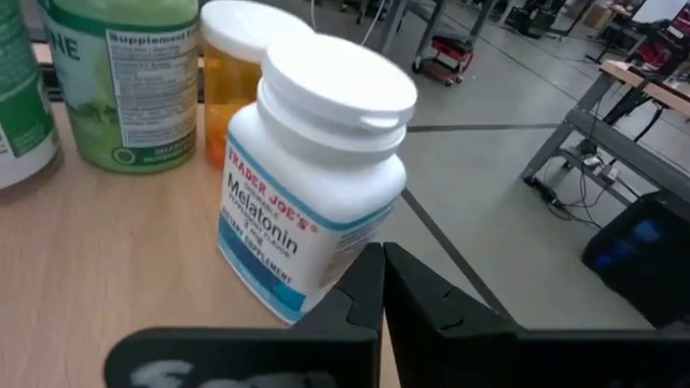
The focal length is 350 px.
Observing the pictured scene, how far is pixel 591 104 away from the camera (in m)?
2.02

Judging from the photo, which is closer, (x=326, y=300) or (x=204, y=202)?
(x=326, y=300)

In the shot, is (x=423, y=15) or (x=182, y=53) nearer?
(x=182, y=53)

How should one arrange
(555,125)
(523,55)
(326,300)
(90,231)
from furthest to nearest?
(523,55), (555,125), (90,231), (326,300)

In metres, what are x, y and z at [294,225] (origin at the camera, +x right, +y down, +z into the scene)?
(-0.013, 0.008, 0.091)

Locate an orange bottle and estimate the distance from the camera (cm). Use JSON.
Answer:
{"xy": [239, 74], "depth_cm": 13.2}

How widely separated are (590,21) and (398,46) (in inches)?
184.48

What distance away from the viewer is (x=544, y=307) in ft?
5.21

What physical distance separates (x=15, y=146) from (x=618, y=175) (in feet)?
9.01

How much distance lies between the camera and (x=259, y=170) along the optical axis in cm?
8.8

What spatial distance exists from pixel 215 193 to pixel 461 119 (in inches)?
114.29

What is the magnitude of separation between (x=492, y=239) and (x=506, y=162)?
927mm

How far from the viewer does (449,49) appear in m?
3.20

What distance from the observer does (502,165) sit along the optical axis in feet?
8.10

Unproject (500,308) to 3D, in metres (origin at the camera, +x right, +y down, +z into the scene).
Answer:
(0.668, 0.490, 1.502)

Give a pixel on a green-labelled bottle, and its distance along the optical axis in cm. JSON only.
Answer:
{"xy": [125, 80], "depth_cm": 11.7}

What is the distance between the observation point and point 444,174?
2.16m

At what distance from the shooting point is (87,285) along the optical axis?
0.11m

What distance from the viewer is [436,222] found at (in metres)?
1.80

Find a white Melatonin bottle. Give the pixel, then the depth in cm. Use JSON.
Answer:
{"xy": [314, 171], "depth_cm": 8.5}
